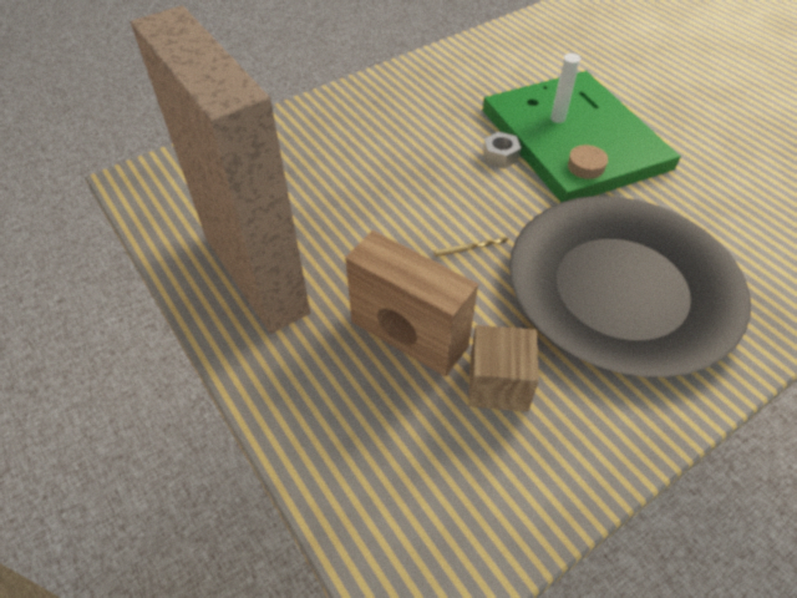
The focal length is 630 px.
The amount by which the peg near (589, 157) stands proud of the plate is 1.2 cm.
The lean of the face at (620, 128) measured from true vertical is 90 degrees.
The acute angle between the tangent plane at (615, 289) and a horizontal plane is 0 degrees.
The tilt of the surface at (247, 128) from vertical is 0 degrees.
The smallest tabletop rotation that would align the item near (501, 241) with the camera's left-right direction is 15 degrees.
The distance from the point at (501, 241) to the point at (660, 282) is 13.6 cm.
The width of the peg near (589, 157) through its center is 3.5 cm.
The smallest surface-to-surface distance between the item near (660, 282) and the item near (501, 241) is 1.4 cm.
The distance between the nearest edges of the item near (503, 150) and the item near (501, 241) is 9.6 cm.
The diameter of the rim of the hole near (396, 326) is 3.6 cm.
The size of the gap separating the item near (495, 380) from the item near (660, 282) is 1.8 cm.
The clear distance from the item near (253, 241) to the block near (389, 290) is 3.4 cm.
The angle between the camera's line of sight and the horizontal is 52 degrees.
